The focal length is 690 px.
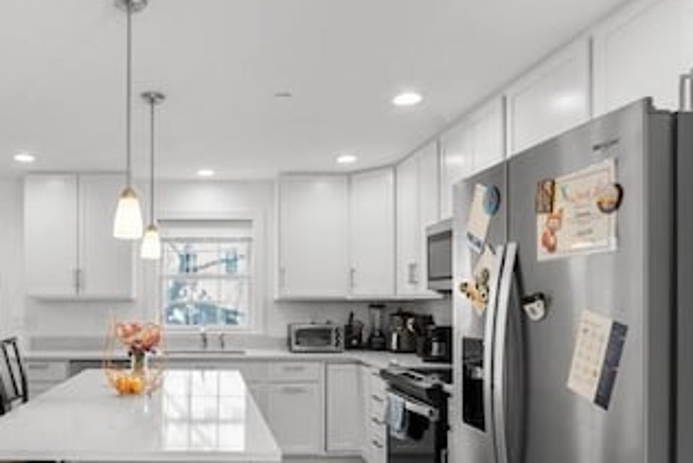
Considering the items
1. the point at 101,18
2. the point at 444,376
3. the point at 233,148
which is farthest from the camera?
the point at 233,148

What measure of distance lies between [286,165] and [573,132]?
11.0ft

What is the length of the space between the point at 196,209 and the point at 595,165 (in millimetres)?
4044

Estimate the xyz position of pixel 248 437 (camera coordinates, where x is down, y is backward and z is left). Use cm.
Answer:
(62, -201, 30)

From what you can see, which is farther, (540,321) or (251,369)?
(251,369)

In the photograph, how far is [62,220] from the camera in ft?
16.5

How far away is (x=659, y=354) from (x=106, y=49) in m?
2.27

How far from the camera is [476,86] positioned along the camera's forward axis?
358 cm

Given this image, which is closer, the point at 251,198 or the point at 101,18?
the point at 101,18

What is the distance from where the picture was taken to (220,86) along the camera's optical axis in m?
3.35

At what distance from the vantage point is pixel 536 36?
9.78 feet

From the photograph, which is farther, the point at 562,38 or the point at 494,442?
the point at 562,38

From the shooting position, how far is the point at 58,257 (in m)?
4.99

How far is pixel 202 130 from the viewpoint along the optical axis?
13.5 ft

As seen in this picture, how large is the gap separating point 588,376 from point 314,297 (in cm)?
365

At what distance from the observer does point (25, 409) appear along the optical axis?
93.8 inches

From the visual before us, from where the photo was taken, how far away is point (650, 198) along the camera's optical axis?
1724 mm

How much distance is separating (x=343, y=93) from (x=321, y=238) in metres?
1.99

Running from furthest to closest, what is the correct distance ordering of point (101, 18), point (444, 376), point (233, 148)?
point (233, 148) > point (444, 376) > point (101, 18)

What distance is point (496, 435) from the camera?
2.13 meters

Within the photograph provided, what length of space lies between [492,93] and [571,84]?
2.33 ft

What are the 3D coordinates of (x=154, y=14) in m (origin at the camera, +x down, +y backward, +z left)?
(-0.80, -2.52, 0.71)

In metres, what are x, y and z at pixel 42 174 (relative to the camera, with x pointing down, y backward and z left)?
(-0.46, -5.07, 2.37)
